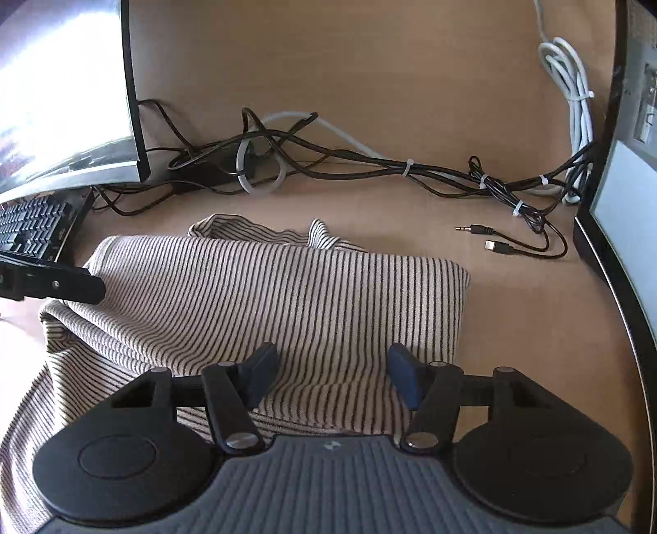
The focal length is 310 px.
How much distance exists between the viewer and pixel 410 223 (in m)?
0.268

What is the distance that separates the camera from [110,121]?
0.164m

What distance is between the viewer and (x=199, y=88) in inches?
12.01

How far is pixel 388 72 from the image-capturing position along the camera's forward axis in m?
0.254

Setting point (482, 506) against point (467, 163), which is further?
point (467, 163)

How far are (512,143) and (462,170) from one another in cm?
6.7

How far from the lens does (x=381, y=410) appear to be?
12.4 centimetres

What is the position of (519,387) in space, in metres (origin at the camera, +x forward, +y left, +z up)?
(0.077, -0.056, -0.031)

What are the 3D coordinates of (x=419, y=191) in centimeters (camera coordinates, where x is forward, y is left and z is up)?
(30.2, -9.1, 9.8)

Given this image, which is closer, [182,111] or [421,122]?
[421,122]

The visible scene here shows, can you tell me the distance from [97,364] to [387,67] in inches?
13.98

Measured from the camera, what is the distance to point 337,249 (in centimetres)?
20.1

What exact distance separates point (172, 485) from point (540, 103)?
0.376 metres

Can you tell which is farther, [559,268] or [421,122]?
[421,122]

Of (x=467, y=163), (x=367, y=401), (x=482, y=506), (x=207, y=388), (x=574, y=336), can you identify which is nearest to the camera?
(x=482, y=506)

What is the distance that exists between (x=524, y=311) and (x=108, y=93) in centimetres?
34.6

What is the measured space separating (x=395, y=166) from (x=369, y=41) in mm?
139

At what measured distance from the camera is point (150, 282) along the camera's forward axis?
19.2cm

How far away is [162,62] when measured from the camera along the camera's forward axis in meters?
0.281

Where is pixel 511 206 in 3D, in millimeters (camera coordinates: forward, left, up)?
(263, -179, 80)

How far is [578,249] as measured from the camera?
0.225 meters

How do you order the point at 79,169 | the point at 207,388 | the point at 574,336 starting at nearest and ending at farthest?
the point at 207,388 → the point at 574,336 → the point at 79,169

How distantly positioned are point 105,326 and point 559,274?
1.113 ft
